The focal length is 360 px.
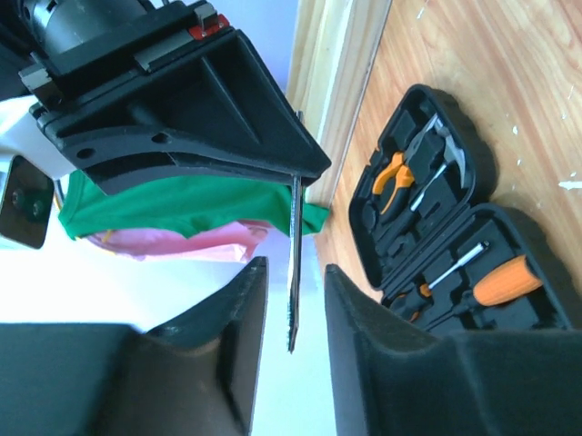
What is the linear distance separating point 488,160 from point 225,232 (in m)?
0.450

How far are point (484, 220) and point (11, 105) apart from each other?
1.075 feet

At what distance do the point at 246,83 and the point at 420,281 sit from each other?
30.3 cm

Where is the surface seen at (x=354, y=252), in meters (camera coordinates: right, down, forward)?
(0.100, 0.054, 0.618)

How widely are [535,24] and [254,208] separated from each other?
0.488 meters

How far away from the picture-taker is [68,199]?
22.48 inches

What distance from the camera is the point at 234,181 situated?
665 millimetres

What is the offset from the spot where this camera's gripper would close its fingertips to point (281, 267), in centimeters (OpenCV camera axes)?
(-3.4, 8.7, 66.6)

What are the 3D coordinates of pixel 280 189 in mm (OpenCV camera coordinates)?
(-31, -62, 694)

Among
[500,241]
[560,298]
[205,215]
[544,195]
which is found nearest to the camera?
[560,298]

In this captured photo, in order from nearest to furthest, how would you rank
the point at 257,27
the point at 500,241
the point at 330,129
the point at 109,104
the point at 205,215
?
the point at 109,104, the point at 500,241, the point at 330,129, the point at 205,215, the point at 257,27

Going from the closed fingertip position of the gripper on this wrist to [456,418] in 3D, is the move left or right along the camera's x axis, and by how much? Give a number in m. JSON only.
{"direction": "right", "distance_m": 0.017}

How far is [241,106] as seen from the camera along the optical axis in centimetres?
17.6

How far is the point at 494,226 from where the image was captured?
299 millimetres

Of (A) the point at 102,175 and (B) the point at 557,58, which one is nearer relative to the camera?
(A) the point at 102,175

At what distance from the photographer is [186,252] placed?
618 mm

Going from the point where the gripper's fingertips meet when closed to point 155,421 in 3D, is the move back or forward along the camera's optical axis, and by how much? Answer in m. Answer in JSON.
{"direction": "back", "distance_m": 0.103}

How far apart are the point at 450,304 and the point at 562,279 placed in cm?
11.7

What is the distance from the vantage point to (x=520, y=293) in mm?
267

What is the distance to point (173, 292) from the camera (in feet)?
2.414

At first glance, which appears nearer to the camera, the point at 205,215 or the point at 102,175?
the point at 102,175

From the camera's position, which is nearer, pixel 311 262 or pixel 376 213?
pixel 376 213

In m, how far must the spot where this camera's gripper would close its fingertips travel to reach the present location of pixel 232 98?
0.088

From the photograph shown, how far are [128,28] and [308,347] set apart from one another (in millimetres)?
706

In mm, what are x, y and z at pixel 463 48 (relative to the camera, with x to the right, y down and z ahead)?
(159, -165, 334)

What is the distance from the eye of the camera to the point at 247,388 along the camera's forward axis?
105 mm

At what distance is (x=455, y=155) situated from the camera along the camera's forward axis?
1.062ft
